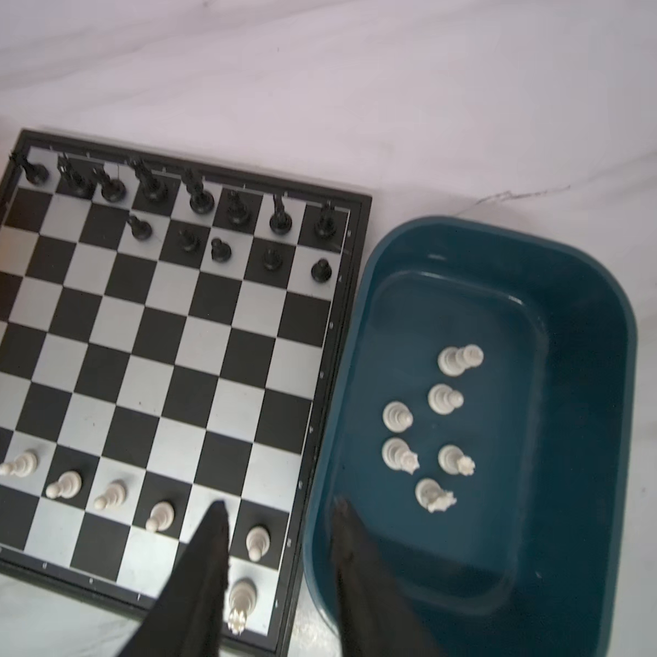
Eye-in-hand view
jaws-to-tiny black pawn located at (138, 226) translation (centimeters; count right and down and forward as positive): -11, -1, 23
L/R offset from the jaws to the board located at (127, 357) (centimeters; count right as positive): -11
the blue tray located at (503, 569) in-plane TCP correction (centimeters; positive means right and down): 16, 18
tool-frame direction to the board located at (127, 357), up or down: down
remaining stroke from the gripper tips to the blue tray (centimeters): 9
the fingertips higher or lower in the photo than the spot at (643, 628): higher
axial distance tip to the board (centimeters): 18
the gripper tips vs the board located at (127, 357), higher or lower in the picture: lower
